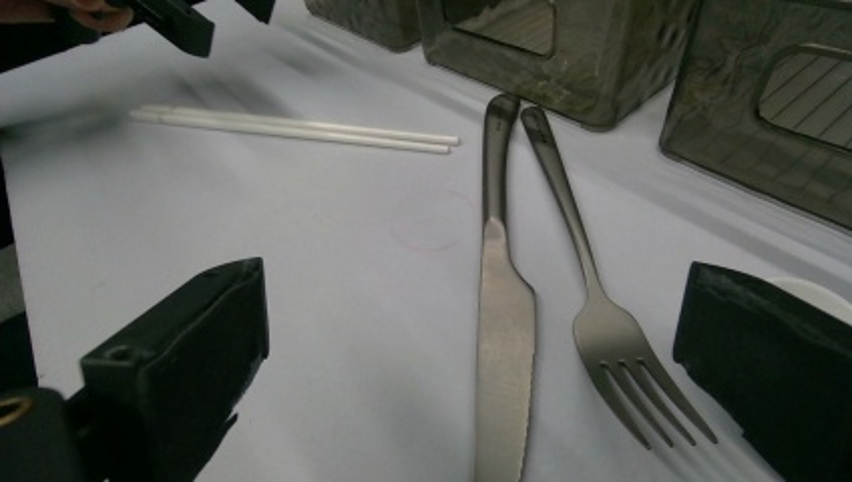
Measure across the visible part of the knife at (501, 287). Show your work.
Real size ≈ 1.8 cm
Edges: (480, 287), (528, 288)
Apparent size = √((528 − 480)² + (288 − 287)²) = 48 px
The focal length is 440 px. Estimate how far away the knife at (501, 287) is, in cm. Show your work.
Depth = focal length × real size / apparent size = 440 × 1.8 / 48 = 16.5 cm
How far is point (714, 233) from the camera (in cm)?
17.2
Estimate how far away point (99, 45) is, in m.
0.44
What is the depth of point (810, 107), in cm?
21.2
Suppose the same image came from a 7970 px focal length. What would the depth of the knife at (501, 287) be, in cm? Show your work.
Depth = focal length × real size / apparent size = 7970 × 1.8 / 48 = 298.9 cm
